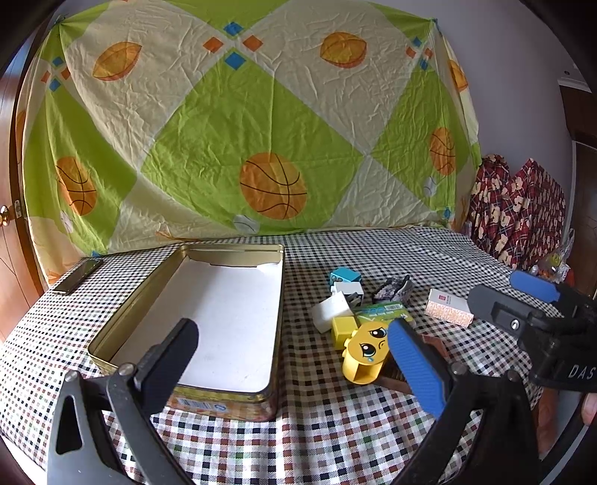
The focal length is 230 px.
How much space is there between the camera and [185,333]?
9.1 centimetres

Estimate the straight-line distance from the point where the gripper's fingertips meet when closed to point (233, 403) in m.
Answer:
0.09

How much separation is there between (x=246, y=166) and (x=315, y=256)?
0.801ft

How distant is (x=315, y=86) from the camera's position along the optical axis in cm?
42.0

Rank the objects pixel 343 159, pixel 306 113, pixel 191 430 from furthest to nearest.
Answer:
pixel 343 159 > pixel 306 113 > pixel 191 430

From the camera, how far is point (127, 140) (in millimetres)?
363

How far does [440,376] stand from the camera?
0.06 m

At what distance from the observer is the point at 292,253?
48.4 cm

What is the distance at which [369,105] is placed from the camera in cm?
46.3

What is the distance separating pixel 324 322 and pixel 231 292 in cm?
15.6

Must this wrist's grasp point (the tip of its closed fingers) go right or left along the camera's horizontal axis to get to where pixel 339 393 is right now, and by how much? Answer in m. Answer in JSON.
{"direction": "right", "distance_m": 0.046}

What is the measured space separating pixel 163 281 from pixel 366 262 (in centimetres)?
38.1

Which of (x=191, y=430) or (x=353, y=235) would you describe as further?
(x=353, y=235)

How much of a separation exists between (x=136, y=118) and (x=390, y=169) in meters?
0.64

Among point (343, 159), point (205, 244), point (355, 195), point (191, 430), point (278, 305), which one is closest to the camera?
point (191, 430)

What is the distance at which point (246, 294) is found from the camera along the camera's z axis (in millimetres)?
333

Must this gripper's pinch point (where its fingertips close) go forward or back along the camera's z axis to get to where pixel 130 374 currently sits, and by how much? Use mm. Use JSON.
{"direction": "back", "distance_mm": 72}

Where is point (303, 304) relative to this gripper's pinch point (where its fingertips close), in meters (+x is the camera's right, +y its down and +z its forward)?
(0.018, 0.037, 0.192)

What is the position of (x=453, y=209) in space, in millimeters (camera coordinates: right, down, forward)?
(549, -156, 622)

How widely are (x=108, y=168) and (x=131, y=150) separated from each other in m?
0.08

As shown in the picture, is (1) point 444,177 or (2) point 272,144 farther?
(1) point 444,177

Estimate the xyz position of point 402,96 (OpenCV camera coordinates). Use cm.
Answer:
(30.8, -44.0, 46.6)

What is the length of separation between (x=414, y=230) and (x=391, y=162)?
21.5cm

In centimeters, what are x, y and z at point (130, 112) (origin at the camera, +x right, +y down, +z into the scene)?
(-35.5, -31.5, 33.4)

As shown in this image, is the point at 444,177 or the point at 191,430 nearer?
the point at 191,430

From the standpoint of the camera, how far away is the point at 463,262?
43.0 centimetres

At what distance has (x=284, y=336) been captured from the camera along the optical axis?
0.866 feet
